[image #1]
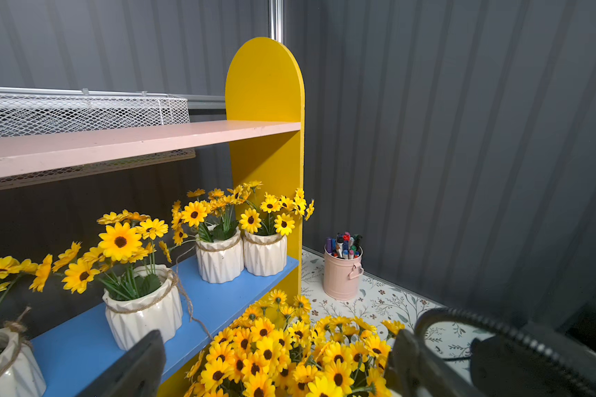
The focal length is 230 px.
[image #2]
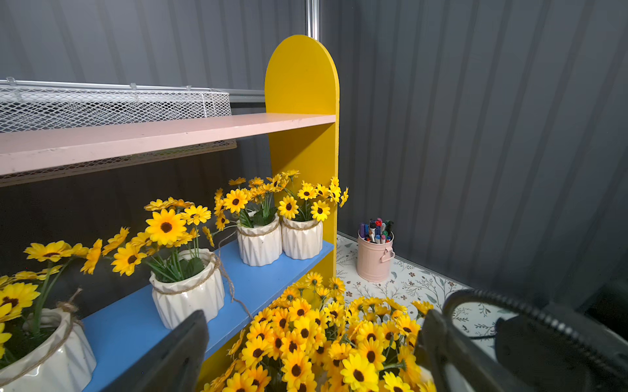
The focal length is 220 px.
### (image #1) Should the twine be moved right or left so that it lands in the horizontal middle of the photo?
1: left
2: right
2

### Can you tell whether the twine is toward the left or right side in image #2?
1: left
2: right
1

